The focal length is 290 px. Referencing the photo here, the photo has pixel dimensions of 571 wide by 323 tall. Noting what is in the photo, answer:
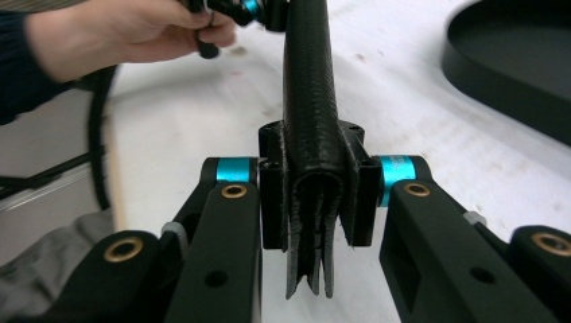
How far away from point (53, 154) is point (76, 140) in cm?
11.4

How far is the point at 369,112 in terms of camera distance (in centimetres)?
24.3

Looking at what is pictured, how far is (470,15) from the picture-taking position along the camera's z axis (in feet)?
0.895

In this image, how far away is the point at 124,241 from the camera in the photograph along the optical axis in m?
0.060

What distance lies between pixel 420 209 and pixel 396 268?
0.058 ft

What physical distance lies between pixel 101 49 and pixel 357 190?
0.293 m

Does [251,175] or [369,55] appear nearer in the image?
[251,175]

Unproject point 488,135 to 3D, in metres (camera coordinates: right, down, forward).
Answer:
(0.141, -0.018, 0.202)

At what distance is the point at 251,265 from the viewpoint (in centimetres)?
5.3

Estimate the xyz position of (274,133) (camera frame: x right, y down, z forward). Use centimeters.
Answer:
(-0.4, -1.0, 10.4)

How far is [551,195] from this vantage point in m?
0.164

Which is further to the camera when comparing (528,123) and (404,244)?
(528,123)

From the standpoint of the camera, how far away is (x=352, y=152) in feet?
0.302

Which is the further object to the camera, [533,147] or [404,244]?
[533,147]

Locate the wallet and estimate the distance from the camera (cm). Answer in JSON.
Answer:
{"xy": [309, 81], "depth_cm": 12.1}

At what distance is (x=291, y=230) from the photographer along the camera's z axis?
9.6 cm

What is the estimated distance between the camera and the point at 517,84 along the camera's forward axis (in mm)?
191

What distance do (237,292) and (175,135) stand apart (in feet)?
0.840
